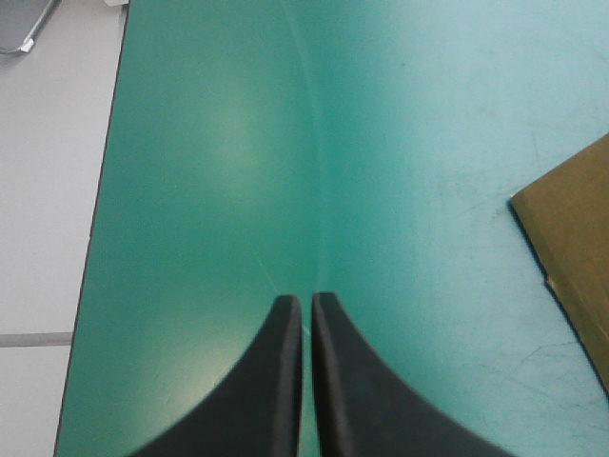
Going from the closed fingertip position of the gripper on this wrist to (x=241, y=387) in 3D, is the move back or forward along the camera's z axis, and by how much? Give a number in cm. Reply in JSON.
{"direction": "back", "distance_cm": 4.4}

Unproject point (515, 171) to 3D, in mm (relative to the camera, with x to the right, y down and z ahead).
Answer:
(145, -22, 320)

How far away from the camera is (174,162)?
0.350m

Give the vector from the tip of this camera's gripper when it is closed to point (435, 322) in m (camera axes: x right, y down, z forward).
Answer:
(0.085, 0.044, 0.186)

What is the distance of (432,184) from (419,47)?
0.112 m

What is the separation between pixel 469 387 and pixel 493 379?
1.5 centimetres

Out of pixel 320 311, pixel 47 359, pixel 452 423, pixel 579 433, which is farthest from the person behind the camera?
pixel 47 359

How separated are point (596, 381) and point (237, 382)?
0.918 ft

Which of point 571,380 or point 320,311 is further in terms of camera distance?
point 571,380

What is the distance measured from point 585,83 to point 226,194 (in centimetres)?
26.1

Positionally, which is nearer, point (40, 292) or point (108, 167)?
point (108, 167)

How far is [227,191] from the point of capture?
0.347 metres

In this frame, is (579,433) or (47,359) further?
(47,359)

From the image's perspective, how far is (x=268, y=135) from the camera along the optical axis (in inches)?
14.30

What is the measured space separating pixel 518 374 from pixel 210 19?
13.65 inches

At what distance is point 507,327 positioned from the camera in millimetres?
296

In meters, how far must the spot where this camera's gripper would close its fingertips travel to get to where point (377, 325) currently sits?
0.205

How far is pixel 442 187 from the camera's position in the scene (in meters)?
0.327

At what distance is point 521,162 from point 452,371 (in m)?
0.146

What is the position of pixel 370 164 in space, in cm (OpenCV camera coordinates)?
(5.1, -3.0, 34.3)

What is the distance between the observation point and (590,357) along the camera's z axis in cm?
28.1

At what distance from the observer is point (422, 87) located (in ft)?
1.157

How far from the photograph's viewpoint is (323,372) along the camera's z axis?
0.086m

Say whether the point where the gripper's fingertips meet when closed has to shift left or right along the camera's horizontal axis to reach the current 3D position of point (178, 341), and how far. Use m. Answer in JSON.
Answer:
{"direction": "left", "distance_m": 0.081}

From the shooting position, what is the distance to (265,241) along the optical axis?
33.4 cm

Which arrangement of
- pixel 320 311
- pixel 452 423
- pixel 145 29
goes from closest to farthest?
pixel 452 423, pixel 320 311, pixel 145 29

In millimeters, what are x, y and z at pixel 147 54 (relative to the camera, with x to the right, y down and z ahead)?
(-122, -119, 375)
